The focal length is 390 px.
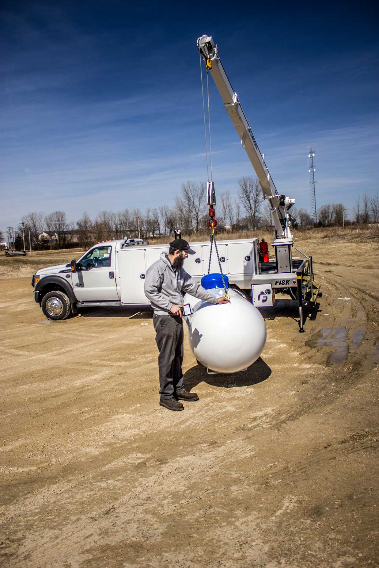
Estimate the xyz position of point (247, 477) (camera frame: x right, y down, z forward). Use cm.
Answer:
(56, 188, 381)

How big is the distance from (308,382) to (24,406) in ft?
14.3

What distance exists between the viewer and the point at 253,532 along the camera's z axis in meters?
3.11

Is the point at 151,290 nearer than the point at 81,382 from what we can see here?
Yes

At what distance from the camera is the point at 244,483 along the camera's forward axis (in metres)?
3.73

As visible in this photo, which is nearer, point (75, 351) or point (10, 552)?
point (10, 552)

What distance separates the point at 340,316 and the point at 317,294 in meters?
1.11

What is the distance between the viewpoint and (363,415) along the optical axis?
4.92 meters

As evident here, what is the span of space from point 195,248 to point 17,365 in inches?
209

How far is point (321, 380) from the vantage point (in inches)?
244

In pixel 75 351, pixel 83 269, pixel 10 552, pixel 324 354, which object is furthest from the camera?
pixel 83 269

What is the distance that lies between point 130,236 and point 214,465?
5490 cm

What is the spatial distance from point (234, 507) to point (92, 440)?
6.88 feet

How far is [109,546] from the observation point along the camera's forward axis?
3.07 metres

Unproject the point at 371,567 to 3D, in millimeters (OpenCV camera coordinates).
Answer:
(1258, 1961, 2723)

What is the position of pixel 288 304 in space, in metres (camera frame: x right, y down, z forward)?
(3.20, 0.65, 12.66)

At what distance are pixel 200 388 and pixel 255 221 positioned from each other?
62.2m

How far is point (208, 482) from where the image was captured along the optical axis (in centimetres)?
378

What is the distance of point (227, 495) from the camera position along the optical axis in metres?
3.56

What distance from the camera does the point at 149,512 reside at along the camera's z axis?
11.3 feet

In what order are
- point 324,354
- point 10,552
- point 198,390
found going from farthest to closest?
point 324,354 > point 198,390 > point 10,552

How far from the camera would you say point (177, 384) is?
225 inches
